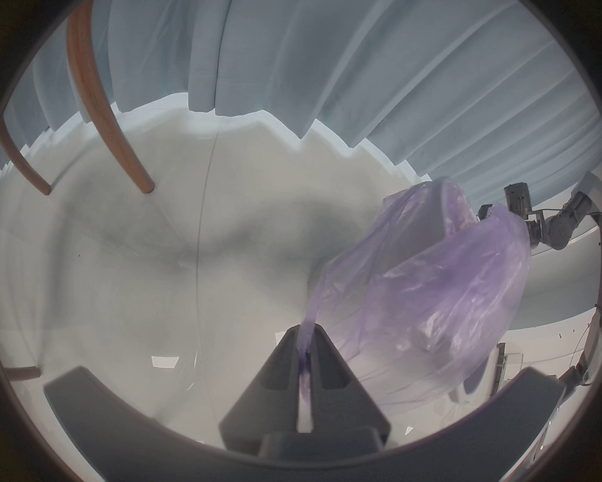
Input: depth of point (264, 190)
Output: 31.4 cm
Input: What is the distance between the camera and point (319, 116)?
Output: 41.1 cm
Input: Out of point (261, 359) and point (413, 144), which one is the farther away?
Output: point (413, 144)
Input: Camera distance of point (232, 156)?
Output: 30.5 cm
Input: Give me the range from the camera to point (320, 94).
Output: 25.5 cm
